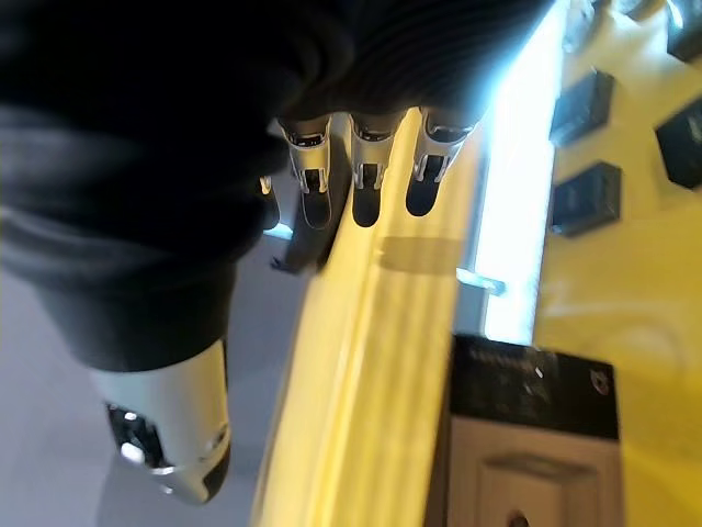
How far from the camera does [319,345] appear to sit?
0.961ft

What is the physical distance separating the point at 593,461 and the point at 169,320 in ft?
1.838

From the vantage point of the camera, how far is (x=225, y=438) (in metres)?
0.105

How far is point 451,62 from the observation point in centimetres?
6.7

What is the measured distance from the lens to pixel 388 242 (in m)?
0.226

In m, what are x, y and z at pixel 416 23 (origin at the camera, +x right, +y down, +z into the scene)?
(0.014, -0.047, 0.061)

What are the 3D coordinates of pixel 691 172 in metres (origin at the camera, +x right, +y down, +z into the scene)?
(0.451, -0.134, 0.414)

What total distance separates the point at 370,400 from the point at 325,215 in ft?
0.401

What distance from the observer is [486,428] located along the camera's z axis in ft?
1.354

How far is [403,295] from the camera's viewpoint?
0.225 m

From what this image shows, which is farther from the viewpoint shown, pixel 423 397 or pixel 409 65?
pixel 423 397

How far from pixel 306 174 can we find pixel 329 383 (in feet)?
0.470

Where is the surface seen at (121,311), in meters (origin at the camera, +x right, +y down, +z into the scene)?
(-0.042, 0.007, 0.064)

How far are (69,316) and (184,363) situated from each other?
25 millimetres

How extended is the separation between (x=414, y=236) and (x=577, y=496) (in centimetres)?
42.6

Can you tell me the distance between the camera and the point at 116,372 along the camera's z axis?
0.075m

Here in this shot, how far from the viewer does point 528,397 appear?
0.438m

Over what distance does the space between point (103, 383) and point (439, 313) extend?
0.643ft

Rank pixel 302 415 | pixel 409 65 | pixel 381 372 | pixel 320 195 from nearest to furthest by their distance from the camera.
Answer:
pixel 409 65 → pixel 320 195 → pixel 381 372 → pixel 302 415

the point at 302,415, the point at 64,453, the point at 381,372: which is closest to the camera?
the point at 381,372

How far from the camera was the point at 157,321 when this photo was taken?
69mm

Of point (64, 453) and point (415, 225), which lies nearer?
point (415, 225)

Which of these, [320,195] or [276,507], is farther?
[276,507]
